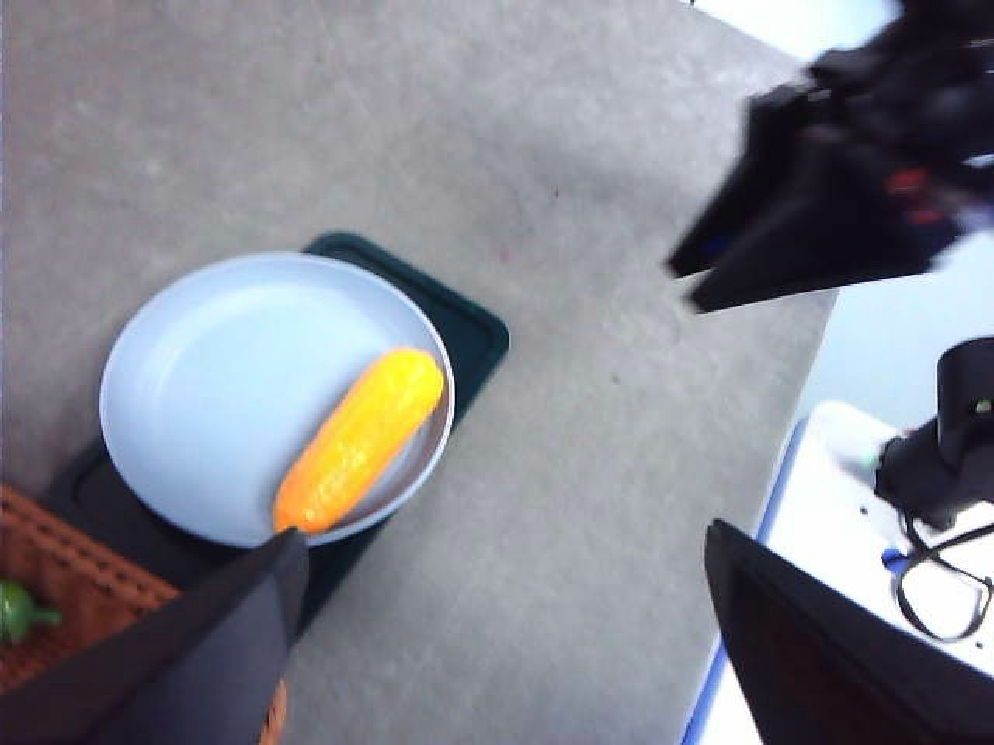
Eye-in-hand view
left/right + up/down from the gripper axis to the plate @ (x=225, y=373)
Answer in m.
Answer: left: 0.184, down: 0.089
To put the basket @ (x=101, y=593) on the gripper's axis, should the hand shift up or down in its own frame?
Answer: down
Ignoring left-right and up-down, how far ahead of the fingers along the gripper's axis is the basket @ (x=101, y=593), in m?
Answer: 0.164
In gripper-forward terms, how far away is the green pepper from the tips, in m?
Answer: 0.162
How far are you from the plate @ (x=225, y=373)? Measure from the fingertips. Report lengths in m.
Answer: 0.383
